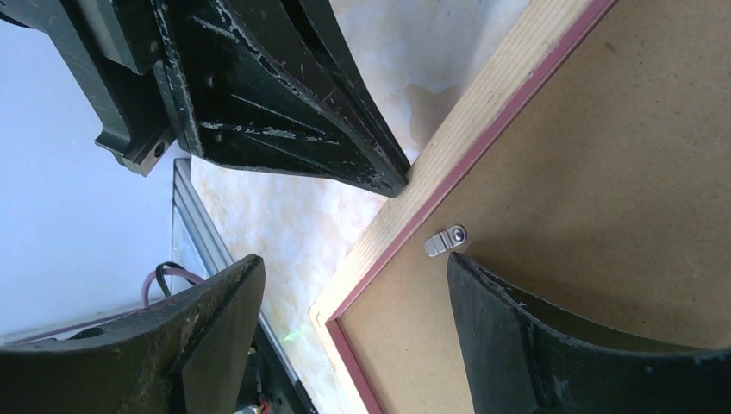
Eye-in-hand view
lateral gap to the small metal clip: Right by 0.038 metres.
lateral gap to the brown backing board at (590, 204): Right by 0.072 metres.
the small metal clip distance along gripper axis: 0.010 metres.
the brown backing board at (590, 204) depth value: 0.112 metres.
